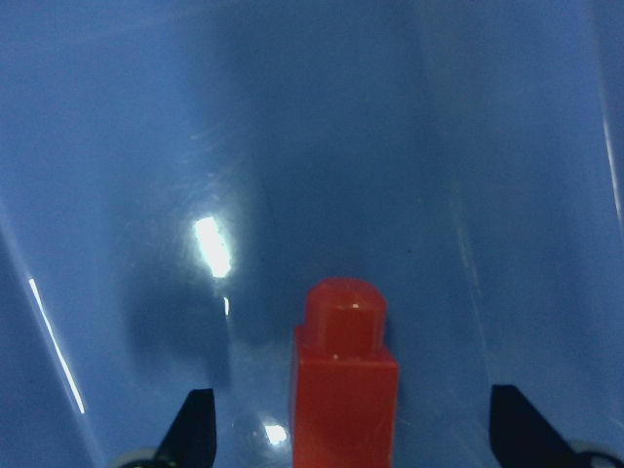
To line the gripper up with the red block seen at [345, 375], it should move 3mm left and 16mm up.
